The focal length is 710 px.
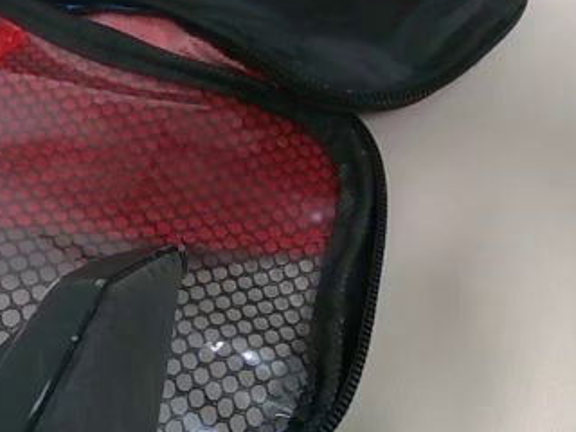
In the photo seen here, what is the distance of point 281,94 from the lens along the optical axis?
191mm

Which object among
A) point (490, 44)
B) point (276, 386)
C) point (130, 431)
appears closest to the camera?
point (130, 431)

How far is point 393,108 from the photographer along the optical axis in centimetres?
19.3

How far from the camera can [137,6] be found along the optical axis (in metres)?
0.207

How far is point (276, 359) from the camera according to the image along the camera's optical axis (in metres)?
0.150

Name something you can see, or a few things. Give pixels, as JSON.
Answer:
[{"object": "mesh pocket", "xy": [94, 242]}]

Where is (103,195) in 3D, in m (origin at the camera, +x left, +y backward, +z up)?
(0.043, -0.173, 0.005)

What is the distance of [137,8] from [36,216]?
2.92 inches

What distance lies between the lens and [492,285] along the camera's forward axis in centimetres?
16.9

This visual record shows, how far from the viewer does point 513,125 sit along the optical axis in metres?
0.196

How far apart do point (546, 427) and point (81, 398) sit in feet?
0.373

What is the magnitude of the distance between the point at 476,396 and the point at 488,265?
0.111 ft

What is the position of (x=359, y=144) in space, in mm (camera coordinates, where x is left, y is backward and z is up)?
(-19, -185, 19)

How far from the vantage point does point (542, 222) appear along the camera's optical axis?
17.8 cm

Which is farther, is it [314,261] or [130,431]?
[314,261]

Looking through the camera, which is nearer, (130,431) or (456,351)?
(130,431)

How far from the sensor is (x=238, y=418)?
0.455ft

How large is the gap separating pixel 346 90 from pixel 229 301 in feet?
0.218
